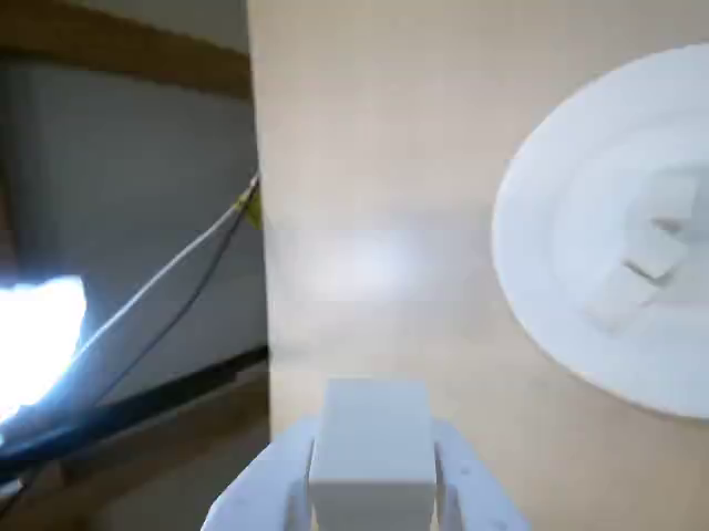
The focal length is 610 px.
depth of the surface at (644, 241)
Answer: 279 mm
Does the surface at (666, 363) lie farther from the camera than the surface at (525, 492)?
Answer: no
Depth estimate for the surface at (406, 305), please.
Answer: 396 mm
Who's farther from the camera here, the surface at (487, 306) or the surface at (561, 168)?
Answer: the surface at (487, 306)
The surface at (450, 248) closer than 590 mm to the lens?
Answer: yes
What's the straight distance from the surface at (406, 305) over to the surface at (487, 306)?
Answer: 64 mm
